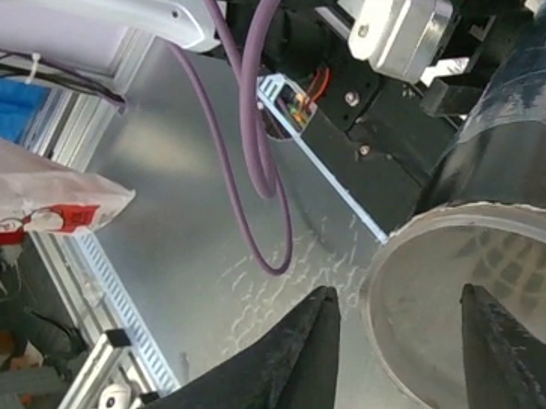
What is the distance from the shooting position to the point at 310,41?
0.66 metres

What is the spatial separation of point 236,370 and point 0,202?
2.618 ft

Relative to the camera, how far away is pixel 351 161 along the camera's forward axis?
0.65m

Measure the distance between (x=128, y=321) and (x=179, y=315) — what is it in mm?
107

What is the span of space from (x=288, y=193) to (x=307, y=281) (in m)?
0.10

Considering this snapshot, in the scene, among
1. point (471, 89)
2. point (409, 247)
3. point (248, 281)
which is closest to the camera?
point (409, 247)

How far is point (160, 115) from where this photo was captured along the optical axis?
35.05 inches

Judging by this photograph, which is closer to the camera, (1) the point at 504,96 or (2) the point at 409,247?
(2) the point at 409,247

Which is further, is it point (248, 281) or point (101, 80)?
point (101, 80)

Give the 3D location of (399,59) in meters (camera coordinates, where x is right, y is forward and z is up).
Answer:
(0.059, 0.297, 0.067)

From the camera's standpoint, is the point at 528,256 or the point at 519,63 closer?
the point at 528,256

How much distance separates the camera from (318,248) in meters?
0.68

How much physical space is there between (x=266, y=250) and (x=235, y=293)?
0.237 ft

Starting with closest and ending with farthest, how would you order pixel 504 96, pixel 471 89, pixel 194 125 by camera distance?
pixel 504 96 → pixel 471 89 → pixel 194 125

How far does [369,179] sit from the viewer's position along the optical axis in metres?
0.64

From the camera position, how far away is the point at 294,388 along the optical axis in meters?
0.09

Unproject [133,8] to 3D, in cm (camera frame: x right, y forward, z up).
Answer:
(-10.4, 53.2, 15.1)

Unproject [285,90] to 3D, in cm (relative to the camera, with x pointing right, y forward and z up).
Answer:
(1.6, 72.9, 12.5)

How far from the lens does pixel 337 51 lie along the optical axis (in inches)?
26.50

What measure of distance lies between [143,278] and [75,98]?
31.2 centimetres

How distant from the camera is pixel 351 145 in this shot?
65.5 cm

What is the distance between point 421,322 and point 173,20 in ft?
1.45

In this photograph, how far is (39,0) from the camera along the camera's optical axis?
0.52 meters
